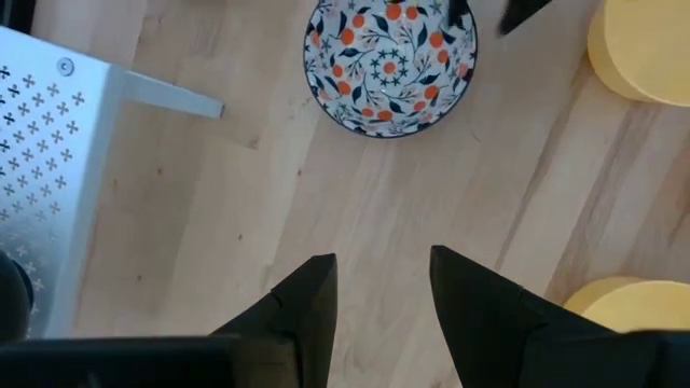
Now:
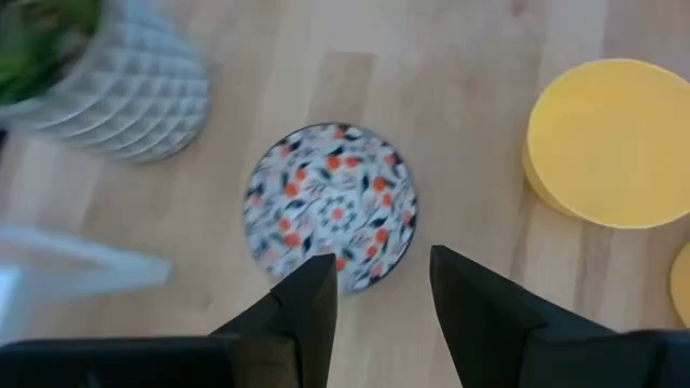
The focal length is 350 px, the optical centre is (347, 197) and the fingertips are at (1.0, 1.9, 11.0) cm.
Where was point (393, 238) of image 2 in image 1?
[444, 92]
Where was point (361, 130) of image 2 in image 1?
out of view
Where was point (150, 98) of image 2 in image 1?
out of view
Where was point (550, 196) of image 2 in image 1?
[611, 70]
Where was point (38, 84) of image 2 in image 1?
out of view
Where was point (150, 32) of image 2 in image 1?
out of view
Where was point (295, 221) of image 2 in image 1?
[348, 70]
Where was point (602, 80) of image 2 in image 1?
out of view
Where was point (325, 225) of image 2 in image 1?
[375, 78]
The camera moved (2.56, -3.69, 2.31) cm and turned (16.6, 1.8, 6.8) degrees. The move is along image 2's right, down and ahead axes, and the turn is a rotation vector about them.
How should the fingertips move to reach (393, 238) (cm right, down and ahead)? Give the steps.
Same point in image 1: (444, 92)
Lens distortion: small
Corrected for the turn = (444, 92) rotated by (-16.6, -1.8, -6.8) degrees = (422, 187)
Disparity in y = 187 − 238 = -51 px
Pixels from centre = 187 − 197 = -10 px
Depth = (focal length × move down − pixels from centre × move ahead) ÷ disparity = (350 × (-3.69) − (-10) × 2.31) ÷ (-51) = (-1291.5 − (-23.1)) ÷ (-51) = -1268.4 ÷ (-51) = 24.9 cm
Right of the camera = (x − centre x) × depth ÷ focal length = (393 − 347) × 24.9 ÷ 350 = 3.3 cm
Down from the camera = (y − centre y) × depth ÷ focal length = (238 − 197) × 24.9 ÷ 350 = 2.9 cm
Offset = (right, down, depth) − fingertips = (3.3, 2.9, 24.9) − (1.0, 1.9, 11.0) = (2.3, 1.0, 13.9) cm
Between the fingers? no
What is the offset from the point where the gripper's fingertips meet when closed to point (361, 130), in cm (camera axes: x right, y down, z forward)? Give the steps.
Same point in image 1: out of view, so can't triangulate
Depth by eye ≈ 26.5 cm
Right of the camera = (x − centre x) × depth ÷ focal length = (361 − 347) × 26.5 ÷ 350 = 1.1 cm
Down from the camera = (y − centre y) × depth ÷ focal length = (130 − 197) × 26.5 ÷ 350 = -5.1 cm
Offset = (right, down, depth) − fingertips = (1.1, -5.1, 26.5) − (1.0, 1.9, 11.0) = (0.1, -7.0, 15.5) cm
Between the fingers? no
